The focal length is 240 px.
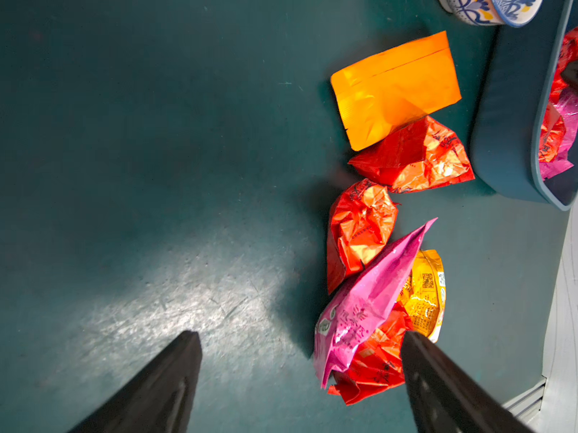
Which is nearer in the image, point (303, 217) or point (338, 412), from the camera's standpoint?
point (303, 217)

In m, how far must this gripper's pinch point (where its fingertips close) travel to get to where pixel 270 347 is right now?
0.098

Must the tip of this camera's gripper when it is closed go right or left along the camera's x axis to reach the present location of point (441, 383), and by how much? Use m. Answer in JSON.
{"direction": "right", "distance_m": 0.041}

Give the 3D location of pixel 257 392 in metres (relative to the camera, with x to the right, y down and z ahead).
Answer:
(-0.023, 0.121, 0.182)

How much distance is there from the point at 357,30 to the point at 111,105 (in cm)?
17.1

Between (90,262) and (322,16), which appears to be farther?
(322,16)

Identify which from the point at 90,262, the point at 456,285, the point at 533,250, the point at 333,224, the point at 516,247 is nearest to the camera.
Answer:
the point at 90,262

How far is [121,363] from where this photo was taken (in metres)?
0.141

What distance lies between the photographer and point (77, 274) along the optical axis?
12.7 cm

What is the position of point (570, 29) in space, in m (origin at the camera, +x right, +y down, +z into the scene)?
(0.329, -0.205, 0.258)

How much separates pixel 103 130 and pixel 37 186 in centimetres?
3.6

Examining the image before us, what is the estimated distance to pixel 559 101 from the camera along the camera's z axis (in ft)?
0.806

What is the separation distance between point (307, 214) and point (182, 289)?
93mm

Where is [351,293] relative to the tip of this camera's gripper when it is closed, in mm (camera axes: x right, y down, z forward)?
(36, 0, 67)

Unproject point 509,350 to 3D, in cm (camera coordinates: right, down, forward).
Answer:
(37.6, 21.5, 39.3)

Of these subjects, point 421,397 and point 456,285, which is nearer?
point 421,397

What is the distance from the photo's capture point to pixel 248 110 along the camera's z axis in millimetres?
153

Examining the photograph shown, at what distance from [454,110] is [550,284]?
1.510 feet

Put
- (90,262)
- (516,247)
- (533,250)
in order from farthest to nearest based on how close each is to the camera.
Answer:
(533,250) > (516,247) > (90,262)

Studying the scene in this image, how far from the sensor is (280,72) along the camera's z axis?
158 mm

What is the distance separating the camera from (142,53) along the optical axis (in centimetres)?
12.6

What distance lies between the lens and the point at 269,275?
0.174 meters

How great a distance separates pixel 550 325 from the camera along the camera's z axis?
19.65 inches

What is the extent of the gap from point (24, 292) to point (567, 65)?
18.08 inches

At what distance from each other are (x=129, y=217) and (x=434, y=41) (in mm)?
244

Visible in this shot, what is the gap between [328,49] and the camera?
17.1 centimetres

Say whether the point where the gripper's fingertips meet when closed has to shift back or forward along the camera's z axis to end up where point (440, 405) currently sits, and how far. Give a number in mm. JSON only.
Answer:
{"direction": "back", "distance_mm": 21}
